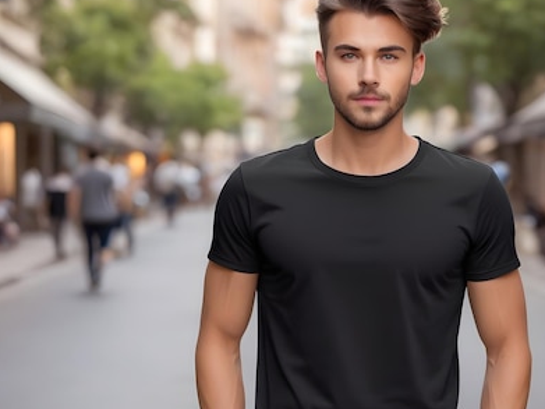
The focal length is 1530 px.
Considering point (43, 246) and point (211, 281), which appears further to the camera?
point (43, 246)

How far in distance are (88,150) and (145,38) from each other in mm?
5034

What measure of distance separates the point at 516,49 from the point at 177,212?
22.3m

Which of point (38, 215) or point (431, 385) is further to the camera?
point (38, 215)

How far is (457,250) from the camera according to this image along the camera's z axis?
293 cm

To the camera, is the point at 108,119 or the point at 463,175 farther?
the point at 108,119

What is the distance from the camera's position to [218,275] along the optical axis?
3.05m

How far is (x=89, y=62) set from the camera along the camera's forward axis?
40476 mm

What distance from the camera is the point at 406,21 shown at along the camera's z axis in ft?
9.61

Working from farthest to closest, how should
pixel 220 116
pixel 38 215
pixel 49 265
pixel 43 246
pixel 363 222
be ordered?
pixel 220 116
pixel 38 215
pixel 43 246
pixel 49 265
pixel 363 222

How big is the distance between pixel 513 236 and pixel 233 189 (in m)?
0.56

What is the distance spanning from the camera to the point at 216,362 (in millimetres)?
3064

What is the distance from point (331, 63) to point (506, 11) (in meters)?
35.7

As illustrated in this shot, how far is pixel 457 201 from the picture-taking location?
2.96 metres

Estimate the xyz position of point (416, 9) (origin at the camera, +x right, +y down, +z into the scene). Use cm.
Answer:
(28, -37, 294)

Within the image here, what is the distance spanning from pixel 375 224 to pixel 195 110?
58.8m

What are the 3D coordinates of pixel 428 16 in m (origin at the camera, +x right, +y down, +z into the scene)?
(0.30, -0.36, 2.96)

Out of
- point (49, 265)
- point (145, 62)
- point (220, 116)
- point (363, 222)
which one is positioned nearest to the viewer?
point (363, 222)

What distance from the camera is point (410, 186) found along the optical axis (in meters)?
2.96

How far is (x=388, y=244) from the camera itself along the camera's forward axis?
2904 mm

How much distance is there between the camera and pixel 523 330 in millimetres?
3026

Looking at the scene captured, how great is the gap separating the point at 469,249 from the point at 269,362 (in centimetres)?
45

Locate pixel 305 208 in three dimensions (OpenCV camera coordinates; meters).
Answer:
(0.06, 0.01, 2.95)
